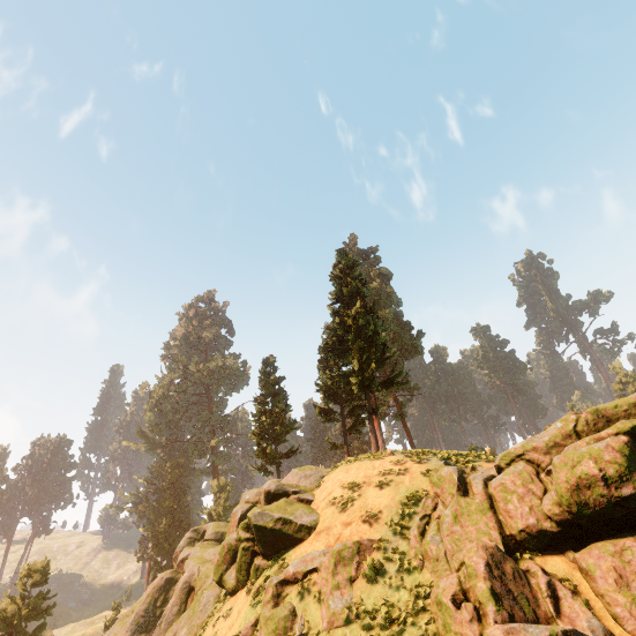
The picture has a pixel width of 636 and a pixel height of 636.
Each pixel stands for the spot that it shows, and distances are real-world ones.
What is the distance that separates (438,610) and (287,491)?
372 inches

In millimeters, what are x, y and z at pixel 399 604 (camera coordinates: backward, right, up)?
(-10251, 2306, -8128)

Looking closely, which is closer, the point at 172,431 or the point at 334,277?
the point at 334,277

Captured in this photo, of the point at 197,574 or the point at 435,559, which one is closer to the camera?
the point at 435,559

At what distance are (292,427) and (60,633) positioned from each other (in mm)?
63215

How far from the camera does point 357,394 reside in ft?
110

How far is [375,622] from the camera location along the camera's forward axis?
996cm

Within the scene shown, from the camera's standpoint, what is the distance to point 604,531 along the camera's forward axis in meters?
9.28

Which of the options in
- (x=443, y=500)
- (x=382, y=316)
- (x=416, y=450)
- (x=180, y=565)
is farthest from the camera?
(x=382, y=316)

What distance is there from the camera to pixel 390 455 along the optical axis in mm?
17869

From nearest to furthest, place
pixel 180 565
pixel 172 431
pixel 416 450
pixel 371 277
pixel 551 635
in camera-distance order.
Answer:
pixel 551 635
pixel 416 450
pixel 180 565
pixel 371 277
pixel 172 431

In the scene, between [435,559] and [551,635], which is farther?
[435,559]

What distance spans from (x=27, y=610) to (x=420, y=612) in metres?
39.8

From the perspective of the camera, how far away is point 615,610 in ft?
25.8

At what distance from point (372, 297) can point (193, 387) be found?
45.8 metres

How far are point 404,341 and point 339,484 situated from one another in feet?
120

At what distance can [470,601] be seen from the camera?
8839 millimetres

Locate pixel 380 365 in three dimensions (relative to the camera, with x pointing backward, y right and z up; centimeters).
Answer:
(-2478, 417, -329)

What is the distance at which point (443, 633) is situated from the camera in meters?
8.72

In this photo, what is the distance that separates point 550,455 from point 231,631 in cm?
1308

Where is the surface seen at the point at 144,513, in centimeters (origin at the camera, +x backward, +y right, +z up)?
(-6341, -3028, -3434)

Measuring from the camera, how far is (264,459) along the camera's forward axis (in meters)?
33.8

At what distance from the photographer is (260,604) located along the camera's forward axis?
1307cm
